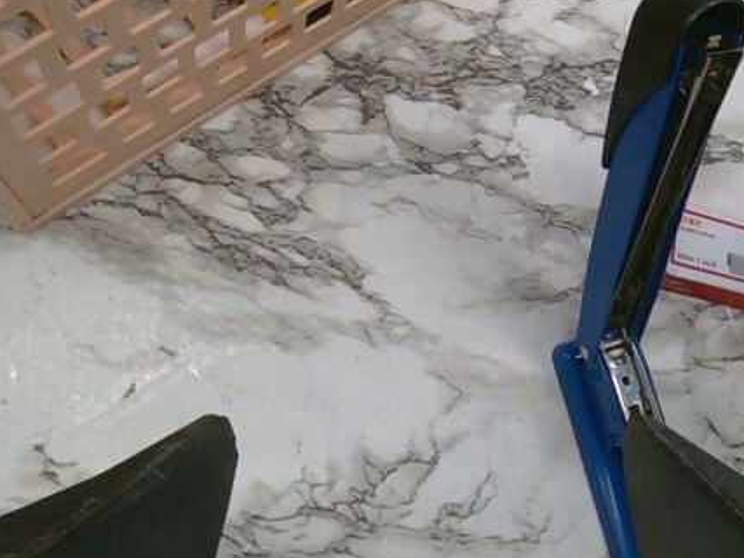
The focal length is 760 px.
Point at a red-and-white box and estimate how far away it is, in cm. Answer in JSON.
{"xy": [730, 250], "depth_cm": 34.5}
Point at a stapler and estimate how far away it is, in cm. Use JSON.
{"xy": [689, 27], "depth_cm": 20.5}
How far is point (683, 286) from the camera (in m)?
0.344
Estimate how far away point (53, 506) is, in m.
0.096
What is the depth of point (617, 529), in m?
0.317
